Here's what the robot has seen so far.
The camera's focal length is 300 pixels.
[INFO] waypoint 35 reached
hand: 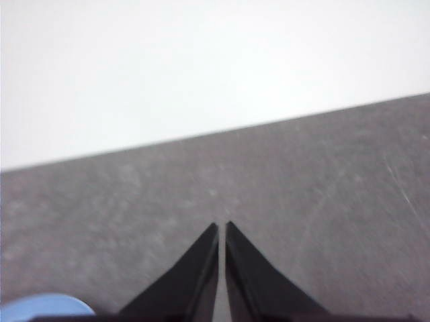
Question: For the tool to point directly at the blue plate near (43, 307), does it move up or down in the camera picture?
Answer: Down, in the image.

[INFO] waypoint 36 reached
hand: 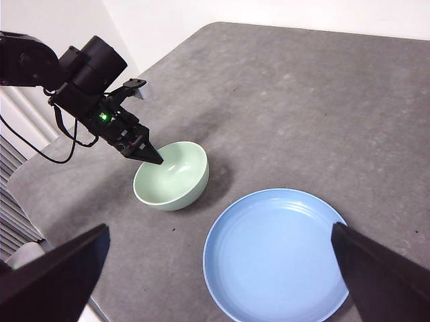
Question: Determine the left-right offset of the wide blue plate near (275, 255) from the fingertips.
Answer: Close to 7.4 cm to the right.

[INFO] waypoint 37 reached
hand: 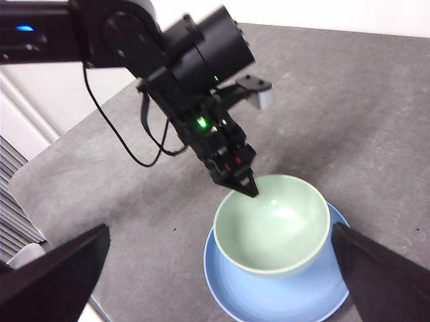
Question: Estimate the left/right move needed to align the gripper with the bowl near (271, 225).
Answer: About 6.7 cm to the right, I think.

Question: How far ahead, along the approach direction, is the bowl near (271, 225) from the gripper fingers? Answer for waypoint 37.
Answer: Looks like 23.6 cm.

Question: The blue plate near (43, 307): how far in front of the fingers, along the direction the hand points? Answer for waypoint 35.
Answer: About 14.9 cm along the axis.

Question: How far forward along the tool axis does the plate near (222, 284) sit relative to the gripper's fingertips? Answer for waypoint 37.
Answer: Approx. 21.1 cm.

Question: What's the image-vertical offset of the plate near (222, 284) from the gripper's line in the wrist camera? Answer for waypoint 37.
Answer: Around 22.8 cm down, I think.

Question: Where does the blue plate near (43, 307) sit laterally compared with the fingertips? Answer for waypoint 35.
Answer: Estimate: 19.6 cm to the left.

